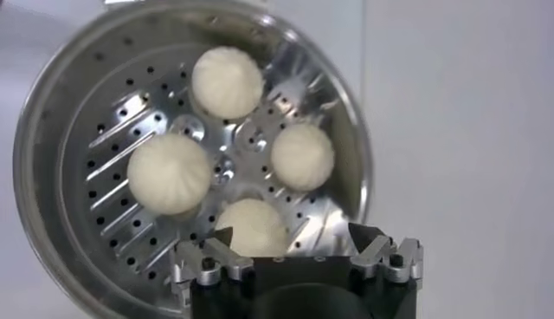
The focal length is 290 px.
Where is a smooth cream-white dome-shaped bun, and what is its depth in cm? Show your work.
Position in the image: (168, 168)
Edges: (127, 174), (210, 174)
Span in pixels = 210 - 127 = 83 px
Actual span: about 7.0 cm
Distance from the camera = focal length * actual span / span in pixels = 290 * 7.0 / 83 = 24.5 cm
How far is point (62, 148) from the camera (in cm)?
24.9
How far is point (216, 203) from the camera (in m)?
0.303
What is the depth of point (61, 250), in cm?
19.7
